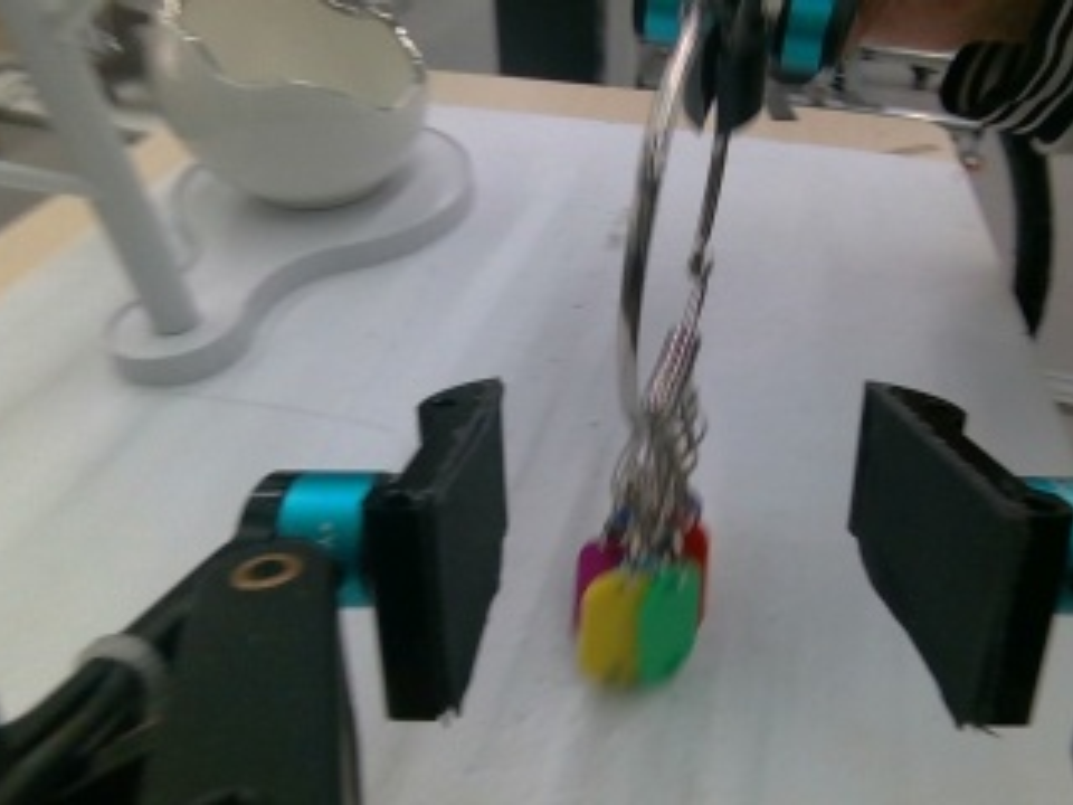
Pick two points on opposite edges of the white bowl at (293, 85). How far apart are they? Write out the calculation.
True size ≈ 12.4 cm
Edge pixels: (159, 103), (424, 103)
Size in pixels = 424 - 159 = 265 px
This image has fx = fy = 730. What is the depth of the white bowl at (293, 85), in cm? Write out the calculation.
Depth = focal length * true size / size in pixels = 730 * 12.4 / 265 = 34.2 cm
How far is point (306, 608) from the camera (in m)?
0.063
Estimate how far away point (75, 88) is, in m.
0.251
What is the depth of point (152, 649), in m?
0.068
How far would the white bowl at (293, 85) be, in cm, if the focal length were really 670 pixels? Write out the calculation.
Depth = focal length * true size / size in pixels = 670 * 12.4 / 265 = 31.4 cm
